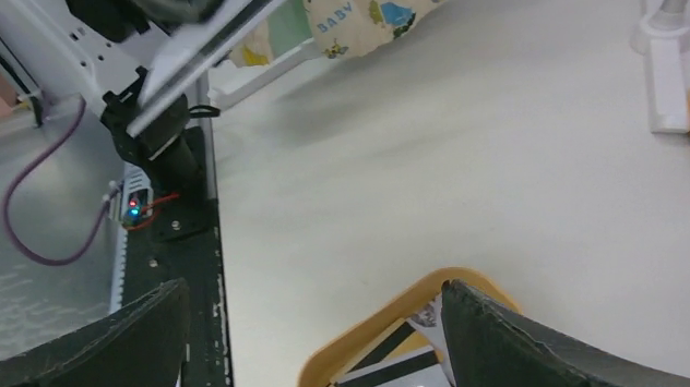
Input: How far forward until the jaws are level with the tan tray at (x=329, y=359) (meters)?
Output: 0.090 m ahead.
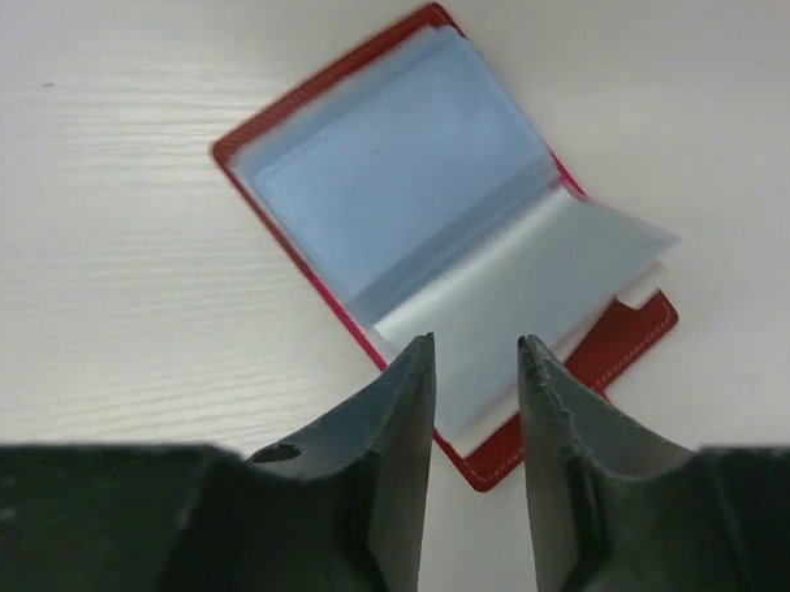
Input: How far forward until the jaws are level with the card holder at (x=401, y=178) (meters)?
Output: 0.074 m ahead.
